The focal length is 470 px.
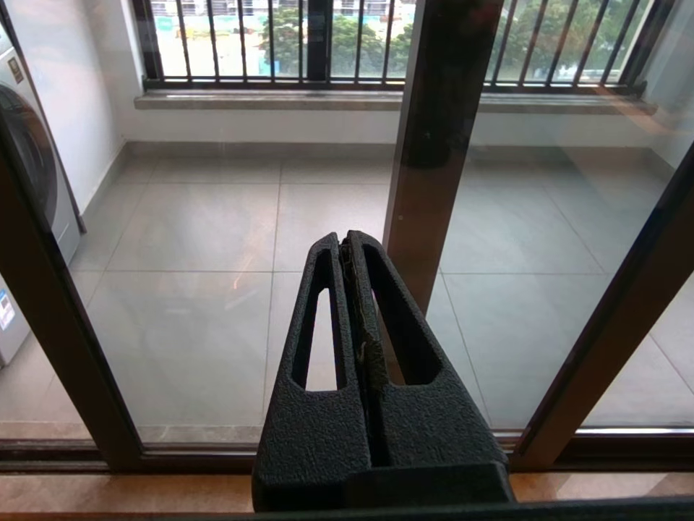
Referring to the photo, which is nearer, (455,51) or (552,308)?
(455,51)

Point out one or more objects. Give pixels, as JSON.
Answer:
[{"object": "glass", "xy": [189, 304]}]

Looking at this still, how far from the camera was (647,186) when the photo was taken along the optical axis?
55.7cm

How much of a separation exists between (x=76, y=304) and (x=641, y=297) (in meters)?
0.779

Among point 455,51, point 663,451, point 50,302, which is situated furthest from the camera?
point 663,451

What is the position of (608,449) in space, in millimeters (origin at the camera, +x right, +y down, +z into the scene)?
(544, 397, 1019)

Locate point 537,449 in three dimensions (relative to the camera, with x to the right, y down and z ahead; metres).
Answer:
(0.366, 0.368, 0.935)

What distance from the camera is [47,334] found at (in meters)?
0.683

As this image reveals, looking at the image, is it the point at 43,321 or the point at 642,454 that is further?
the point at 642,454

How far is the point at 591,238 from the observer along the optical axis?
0.613 m

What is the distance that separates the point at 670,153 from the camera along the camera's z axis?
1.737 ft

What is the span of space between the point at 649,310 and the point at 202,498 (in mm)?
1002

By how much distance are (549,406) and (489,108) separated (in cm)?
55.9

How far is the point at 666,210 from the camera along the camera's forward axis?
1.775 ft

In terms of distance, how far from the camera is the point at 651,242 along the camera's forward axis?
56.7 centimetres

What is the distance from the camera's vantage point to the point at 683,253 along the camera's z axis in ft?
1.882

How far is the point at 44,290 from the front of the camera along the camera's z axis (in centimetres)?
62.5

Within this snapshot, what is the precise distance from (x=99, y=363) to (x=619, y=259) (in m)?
0.797
